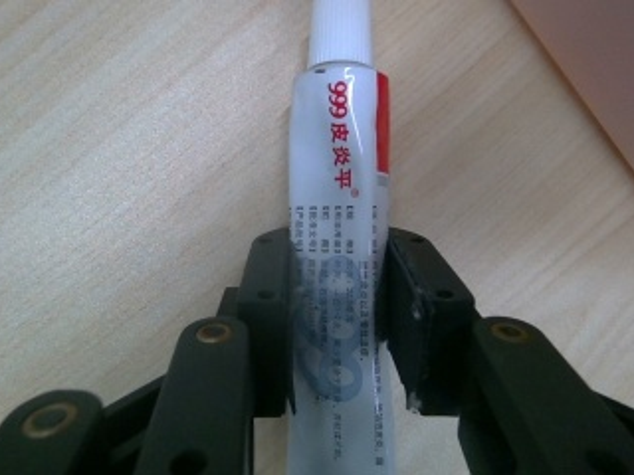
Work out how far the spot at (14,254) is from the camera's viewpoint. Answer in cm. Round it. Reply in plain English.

The distance from the camera to the spot at (14,254) is 10 cm.

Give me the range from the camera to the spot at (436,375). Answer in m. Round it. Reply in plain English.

The spot at (436,375) lies at roughly 0.08 m from the camera.

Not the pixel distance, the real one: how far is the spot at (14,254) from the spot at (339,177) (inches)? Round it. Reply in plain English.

The spot at (14,254) and the spot at (339,177) are 3 in apart.

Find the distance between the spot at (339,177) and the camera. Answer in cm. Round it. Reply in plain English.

The spot at (339,177) sits 9 cm from the camera.

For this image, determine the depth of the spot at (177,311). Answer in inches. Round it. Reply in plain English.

The spot at (177,311) lies at roughly 4 in from the camera.

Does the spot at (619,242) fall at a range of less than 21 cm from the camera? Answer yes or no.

yes

